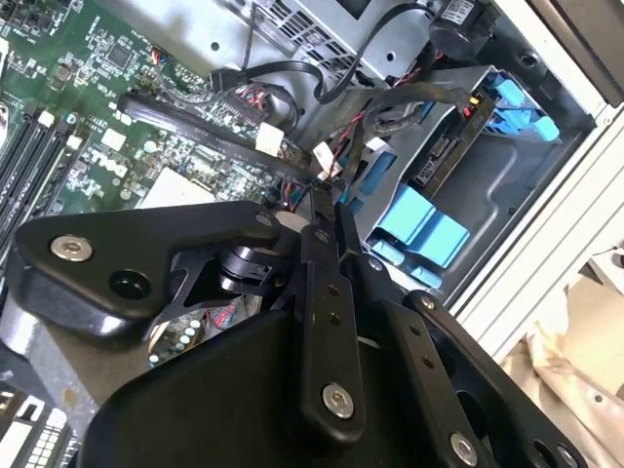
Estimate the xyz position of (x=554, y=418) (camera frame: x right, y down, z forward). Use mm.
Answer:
(435, 332, 682)

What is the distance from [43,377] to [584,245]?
549 millimetres

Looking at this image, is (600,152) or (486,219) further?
(600,152)

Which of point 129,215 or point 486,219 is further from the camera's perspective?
point 486,219

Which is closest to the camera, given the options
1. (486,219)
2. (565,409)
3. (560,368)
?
(486,219)

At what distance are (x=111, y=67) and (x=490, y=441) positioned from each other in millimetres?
301

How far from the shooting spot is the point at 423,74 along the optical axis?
24.3 cm

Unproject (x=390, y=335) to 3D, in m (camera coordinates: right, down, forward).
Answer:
(0.019, 0.024, 0.090)

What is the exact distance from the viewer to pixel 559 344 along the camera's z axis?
0.823m

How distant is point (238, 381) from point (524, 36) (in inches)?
7.64

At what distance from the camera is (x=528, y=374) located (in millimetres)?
747

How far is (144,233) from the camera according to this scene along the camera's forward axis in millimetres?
82

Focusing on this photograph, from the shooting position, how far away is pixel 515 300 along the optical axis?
0.469 meters

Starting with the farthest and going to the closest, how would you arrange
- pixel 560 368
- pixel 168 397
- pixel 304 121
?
pixel 560 368, pixel 304 121, pixel 168 397

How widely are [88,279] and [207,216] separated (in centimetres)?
3.8

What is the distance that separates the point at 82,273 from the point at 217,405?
3.2cm

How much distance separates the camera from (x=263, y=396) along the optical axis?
2.64 inches

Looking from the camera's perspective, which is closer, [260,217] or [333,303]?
[333,303]

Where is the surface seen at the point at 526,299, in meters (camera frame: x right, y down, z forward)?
(0.267, 0.082, 0.473)

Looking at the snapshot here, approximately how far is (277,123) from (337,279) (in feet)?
0.781

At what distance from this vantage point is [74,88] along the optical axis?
264 millimetres

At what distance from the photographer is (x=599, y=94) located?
0.195 metres

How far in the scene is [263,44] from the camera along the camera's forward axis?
295mm
